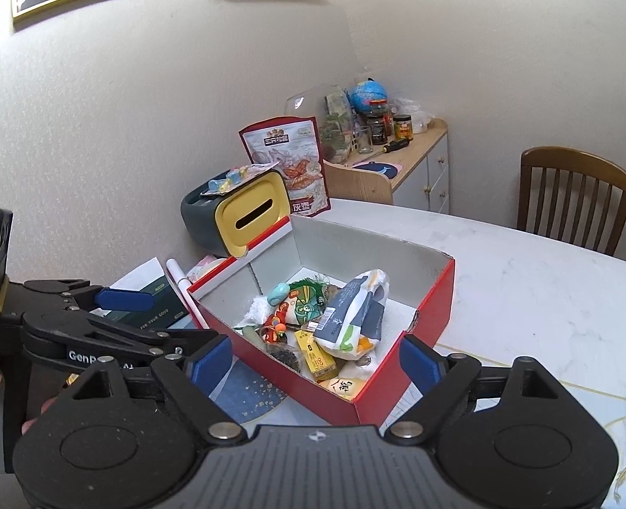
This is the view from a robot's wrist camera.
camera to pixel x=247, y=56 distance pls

approximately 66.4 centimetres

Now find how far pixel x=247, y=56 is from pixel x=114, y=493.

approximately 84.5 centimetres

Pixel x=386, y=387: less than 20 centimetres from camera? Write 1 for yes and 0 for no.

0

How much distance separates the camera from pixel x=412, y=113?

approximately 95.3 centimetres

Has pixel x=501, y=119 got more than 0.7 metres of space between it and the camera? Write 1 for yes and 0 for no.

1

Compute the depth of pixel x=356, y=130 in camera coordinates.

approximately 89.5 centimetres

